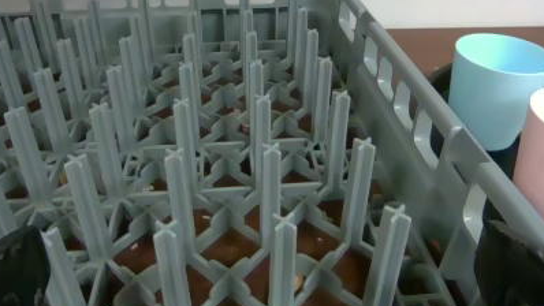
For the blue cup to stay on its side of the gripper but get farther away, must it move right or left in the camera's view?
A) right B) left

A

Laying a cloth over one half of the frame, left or right, which half leaves the blue cup covered?
A) left B) right

B

